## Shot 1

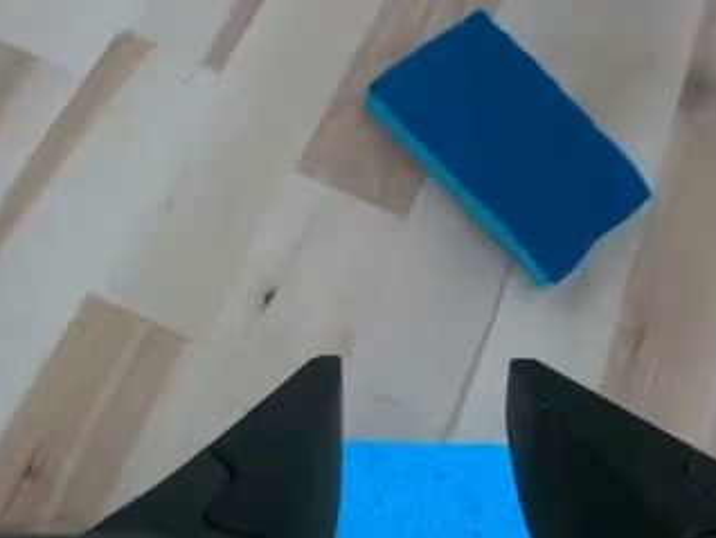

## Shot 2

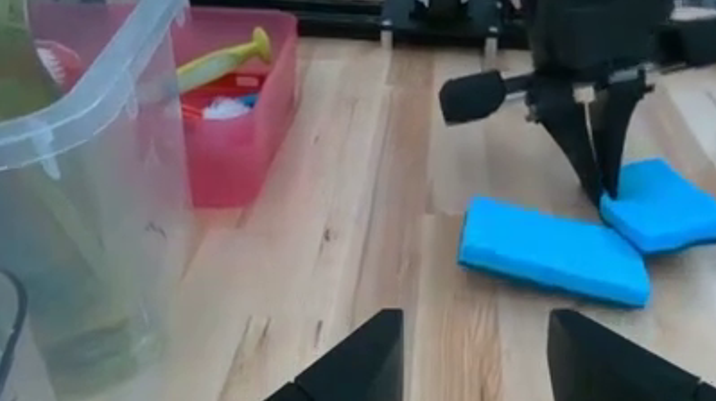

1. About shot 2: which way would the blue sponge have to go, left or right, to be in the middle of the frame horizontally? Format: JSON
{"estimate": "left"}
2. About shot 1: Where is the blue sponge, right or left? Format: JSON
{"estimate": "right"}
